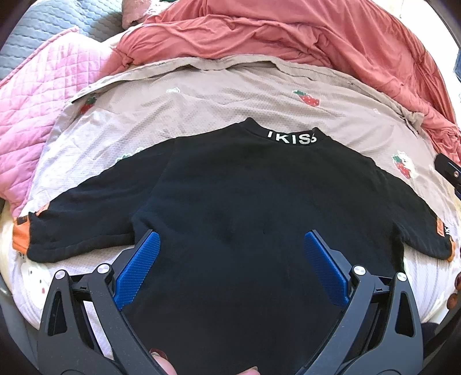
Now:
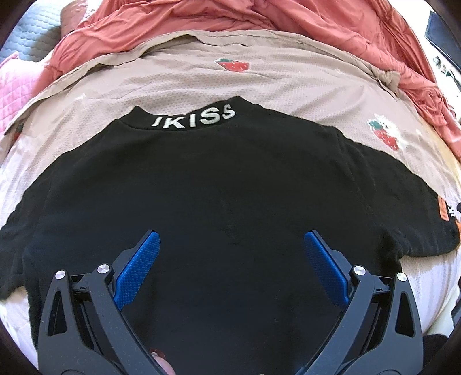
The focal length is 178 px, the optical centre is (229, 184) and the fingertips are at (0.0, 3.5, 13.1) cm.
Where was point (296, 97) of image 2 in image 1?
[348, 132]
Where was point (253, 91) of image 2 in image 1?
[323, 124]
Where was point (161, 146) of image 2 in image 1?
[273, 152]
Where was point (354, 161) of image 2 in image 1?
[380, 180]
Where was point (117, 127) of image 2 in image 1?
[239, 130]
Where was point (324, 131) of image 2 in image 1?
[364, 160]
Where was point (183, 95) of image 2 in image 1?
[280, 117]
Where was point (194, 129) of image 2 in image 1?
[295, 146]
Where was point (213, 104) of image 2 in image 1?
[306, 131]
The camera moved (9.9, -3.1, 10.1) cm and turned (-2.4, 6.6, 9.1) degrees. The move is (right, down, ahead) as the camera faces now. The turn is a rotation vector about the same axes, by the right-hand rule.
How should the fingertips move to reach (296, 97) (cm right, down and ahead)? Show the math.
Match in image 1: (348, 132)
Lens distortion: too large to triangulate
Depth ~ 22.9 cm
Right of the camera ~ 9.8 cm
Down from the camera ~ -13.0 cm
Offset = (right, down, depth) - fingertips = (9.8, -13.0, 22.9) - (0.0, 3.5, 13.1) = (9.8, -16.5, 9.8) cm
Between the fingers? no
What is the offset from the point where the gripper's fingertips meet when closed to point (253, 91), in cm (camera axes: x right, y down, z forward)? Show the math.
Match in image 1: (323, 124)
Lens distortion: too large to triangulate
Depth ~ 22.7 cm
Right of the camera ~ 3.3 cm
Down from the camera ~ -13.1 cm
Offset = (right, down, depth) - fingertips = (3.3, -13.1, 22.7) - (0.0, 3.5, 13.1) = (3.3, -16.6, 9.6) cm
Between the fingers? no
